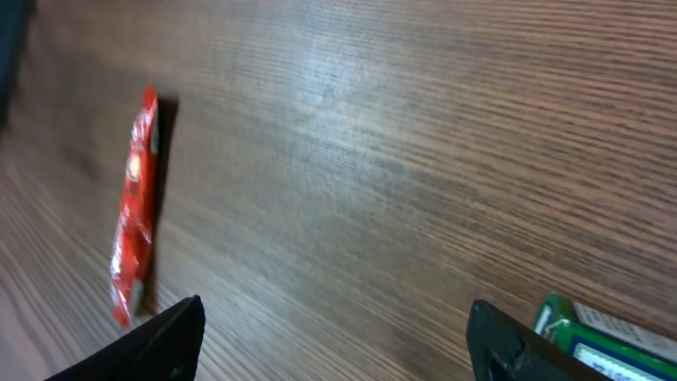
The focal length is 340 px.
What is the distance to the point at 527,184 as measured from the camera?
0.13 meters

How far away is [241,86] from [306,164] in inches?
2.56

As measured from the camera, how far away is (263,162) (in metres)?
0.18

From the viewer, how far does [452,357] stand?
0.14 meters

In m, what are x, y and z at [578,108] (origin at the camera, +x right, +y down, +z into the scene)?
(0.087, -0.029, 0.121)

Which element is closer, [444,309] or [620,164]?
[620,164]

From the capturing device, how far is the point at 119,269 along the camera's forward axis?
0.22 m

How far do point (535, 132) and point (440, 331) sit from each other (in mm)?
85

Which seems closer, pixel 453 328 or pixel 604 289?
pixel 604 289

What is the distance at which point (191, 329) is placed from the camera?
0.288 ft

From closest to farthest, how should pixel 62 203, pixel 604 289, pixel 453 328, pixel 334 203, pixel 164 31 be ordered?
pixel 604 289 → pixel 453 328 → pixel 334 203 → pixel 164 31 → pixel 62 203

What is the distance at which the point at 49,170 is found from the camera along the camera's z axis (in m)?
0.29

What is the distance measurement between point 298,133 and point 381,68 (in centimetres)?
5.2

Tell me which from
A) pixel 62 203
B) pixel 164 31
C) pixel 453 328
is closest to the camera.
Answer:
pixel 453 328

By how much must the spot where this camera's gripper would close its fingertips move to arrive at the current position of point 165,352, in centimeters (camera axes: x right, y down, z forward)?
(-3.7, 0.1, -2.0)

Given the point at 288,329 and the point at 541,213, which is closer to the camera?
the point at 541,213

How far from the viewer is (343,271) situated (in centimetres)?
15.9

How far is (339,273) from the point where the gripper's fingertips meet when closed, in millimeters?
65

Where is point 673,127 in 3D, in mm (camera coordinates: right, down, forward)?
(108, -20, 109)

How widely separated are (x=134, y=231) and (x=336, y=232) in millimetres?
138

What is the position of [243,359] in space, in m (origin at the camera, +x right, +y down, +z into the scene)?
(-0.049, 0.091, 0.183)

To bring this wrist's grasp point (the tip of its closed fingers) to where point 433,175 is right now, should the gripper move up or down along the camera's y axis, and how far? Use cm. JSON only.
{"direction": "up", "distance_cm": 4.1}

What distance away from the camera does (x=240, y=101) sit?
0.642 ft

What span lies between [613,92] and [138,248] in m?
0.25

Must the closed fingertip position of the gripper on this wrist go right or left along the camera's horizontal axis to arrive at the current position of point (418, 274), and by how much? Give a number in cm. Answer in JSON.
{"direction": "right", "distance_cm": 3.5}

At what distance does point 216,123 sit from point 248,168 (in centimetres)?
3.8

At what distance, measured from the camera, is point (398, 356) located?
5.71 inches
